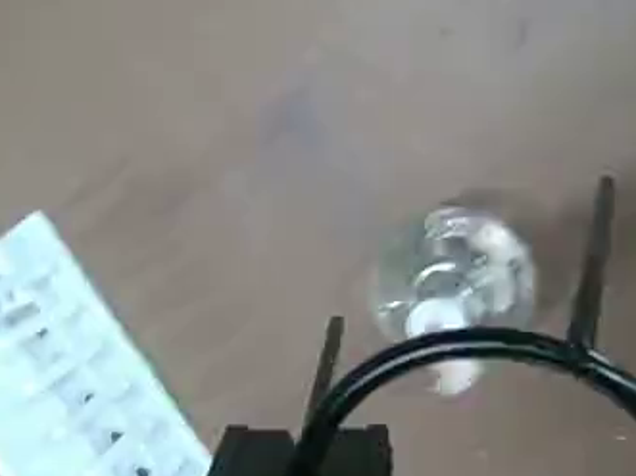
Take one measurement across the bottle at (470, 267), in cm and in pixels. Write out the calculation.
Physical size ≈ 8.4 cm
Edge pixels: (373, 278), (533, 261)
Size in the image = √((533 - 373)² + (278 - 261)²) = 161 px
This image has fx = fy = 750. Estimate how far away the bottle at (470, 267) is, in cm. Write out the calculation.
Depth = focal length · physical size / size in the image = 750 · 8.4 / 161 = 39.1 cm
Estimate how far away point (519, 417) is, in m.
0.398
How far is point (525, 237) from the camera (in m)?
0.376
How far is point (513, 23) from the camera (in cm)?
35.4
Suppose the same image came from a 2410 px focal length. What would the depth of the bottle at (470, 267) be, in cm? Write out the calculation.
Depth = focal length · physical size / size in the image = 2410 · 8.4 / 161 = 125.7 cm
